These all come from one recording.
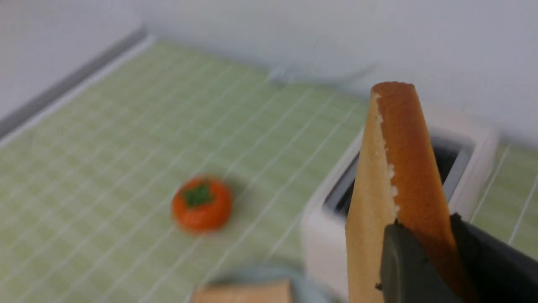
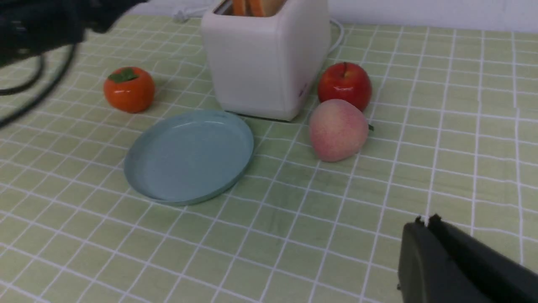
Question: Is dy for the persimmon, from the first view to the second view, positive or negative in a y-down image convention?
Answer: negative

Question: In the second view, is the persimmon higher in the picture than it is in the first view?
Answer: yes

